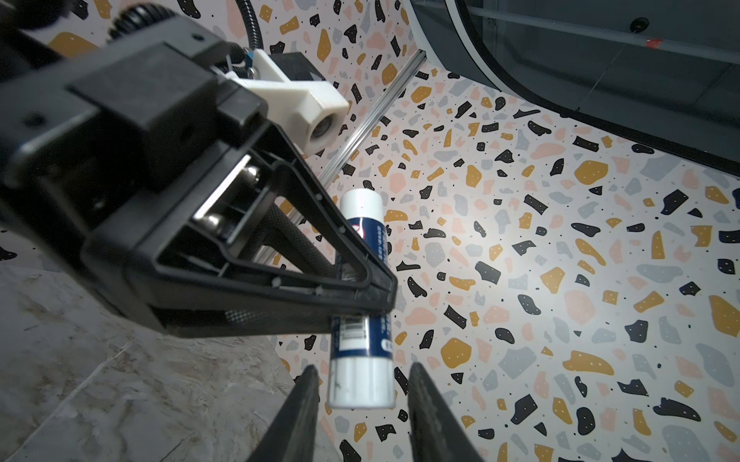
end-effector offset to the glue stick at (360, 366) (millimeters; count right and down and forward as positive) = (0, -5, 0)
